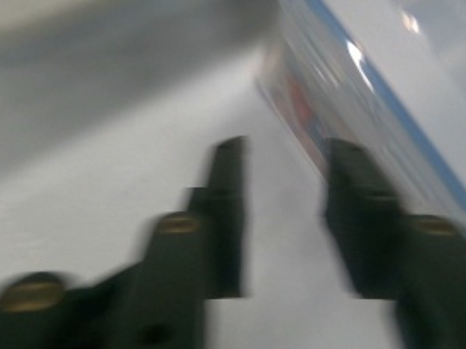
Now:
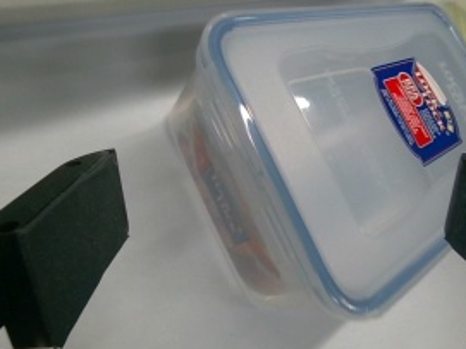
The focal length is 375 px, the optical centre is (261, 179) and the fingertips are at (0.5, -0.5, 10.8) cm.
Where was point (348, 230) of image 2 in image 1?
out of view
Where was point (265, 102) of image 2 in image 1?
[366, 23]
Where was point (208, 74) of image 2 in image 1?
[296, 8]
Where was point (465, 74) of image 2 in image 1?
out of view
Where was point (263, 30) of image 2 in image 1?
out of view
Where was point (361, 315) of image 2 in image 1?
out of view
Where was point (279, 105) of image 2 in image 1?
[384, 23]
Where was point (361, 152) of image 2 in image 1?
out of view
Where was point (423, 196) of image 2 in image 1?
out of view
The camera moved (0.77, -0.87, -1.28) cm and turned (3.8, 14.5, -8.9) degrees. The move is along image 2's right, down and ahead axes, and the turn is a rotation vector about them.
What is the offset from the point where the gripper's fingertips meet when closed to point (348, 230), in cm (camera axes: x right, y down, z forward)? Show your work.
Same point in image 1: out of view, so can't triangulate
Estimated depth ≈ 13.5 cm
Right of the camera = (x - centre x) * depth / focal length = (348 - 261) * 13.5 / 375 = 3.1 cm
Down from the camera = (y - centre y) * depth / focal length = (230 - 179) * 13.5 / 375 = 1.8 cm
Offset = (right, down, depth) - fingertips = (3.1, 1.8, 13.5) - (0.5, -0.5, 10.8) = (2.6, 2.3, 2.7) cm
If I closed now, would that point be between the fingertips? no
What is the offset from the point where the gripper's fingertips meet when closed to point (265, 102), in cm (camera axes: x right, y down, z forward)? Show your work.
Same point in image 1: (366, 23)
Lens distortion: small
Corrected for the turn = (366, 23) rotated by (-3.8, -14.5, 8.9) degrees = (287, 67)
Disparity in y = 67 - 102 = -35 px
Pixels from centre = 67 - 179 = -112 px
Depth = (focal length * move down - pixels from centre * move ahead) / disparity = (375 * (-0.87) - (-112) * (-1.28)) / (-35) = (-326.25 - 143.36) / (-35) = -469.61 / (-35) = 13.4 cm
Right of the camera = (x - centre x) * depth / focal length = (265 - 261) * 13.4 / 375 = 0.1 cm
Down from the camera = (y - centre y) * depth / focal length = (102 - 179) * 13.4 / 375 = -2.8 cm
Offset = (right, down, depth) - fingertips = (0.1, -2.8, 13.4) - (0.5, -0.5, 10.8) = (-0.4, -2.3, 2.6) cm
If I closed now, would that point be between the fingertips? no
